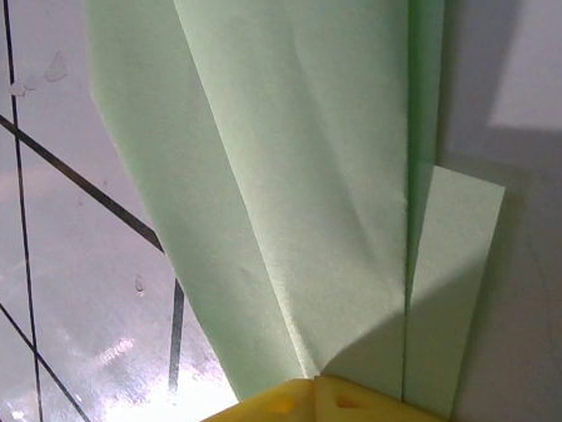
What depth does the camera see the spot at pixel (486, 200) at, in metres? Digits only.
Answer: 0.063
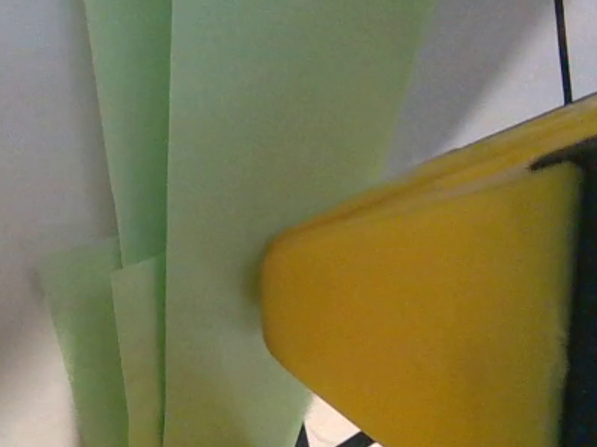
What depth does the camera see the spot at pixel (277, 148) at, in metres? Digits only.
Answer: 0.093
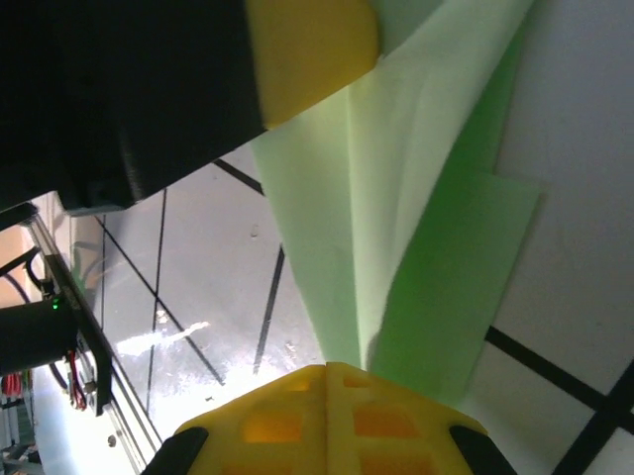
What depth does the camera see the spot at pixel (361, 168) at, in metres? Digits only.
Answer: 0.109
